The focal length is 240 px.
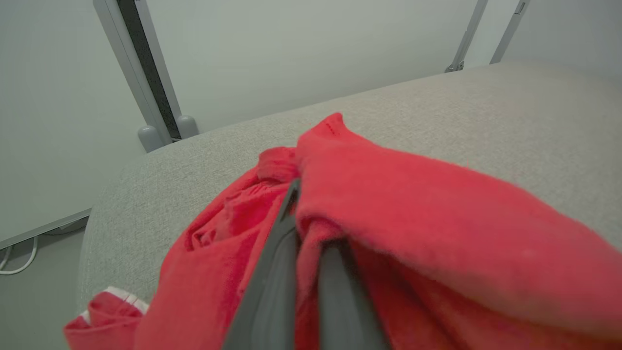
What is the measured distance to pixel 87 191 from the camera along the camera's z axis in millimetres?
515

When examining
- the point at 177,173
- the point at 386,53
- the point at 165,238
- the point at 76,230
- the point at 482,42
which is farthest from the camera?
the point at 482,42

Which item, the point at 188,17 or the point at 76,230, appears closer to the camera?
the point at 188,17

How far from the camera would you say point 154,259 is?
177mm

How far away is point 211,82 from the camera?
1.727ft

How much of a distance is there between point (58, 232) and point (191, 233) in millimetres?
714

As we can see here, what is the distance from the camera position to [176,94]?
50.2 centimetres

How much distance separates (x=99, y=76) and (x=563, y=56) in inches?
46.84

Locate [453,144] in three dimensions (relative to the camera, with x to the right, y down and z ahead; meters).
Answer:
(0.166, -0.036, 0.277)

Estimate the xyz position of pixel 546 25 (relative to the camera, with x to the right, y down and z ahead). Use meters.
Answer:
(0.723, -0.461, 0.683)

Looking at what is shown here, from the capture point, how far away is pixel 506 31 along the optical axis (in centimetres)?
78.3

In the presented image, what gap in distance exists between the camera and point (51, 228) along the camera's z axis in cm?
51.3

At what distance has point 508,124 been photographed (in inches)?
12.38

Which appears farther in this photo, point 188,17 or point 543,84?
point 543,84

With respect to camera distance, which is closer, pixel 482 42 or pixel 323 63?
pixel 323 63

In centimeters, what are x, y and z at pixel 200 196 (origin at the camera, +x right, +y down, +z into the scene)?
(-10.3, 2.0, 21.9)

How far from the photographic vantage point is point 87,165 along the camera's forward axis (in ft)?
1.585

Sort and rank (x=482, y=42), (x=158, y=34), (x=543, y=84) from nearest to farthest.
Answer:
1. (x=158, y=34)
2. (x=543, y=84)
3. (x=482, y=42)

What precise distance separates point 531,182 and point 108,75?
25.33 inches

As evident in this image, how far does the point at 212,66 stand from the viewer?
50.5 cm

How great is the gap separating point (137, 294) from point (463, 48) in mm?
1205

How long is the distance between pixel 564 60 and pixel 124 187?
3.670 feet

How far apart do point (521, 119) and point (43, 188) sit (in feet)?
2.827
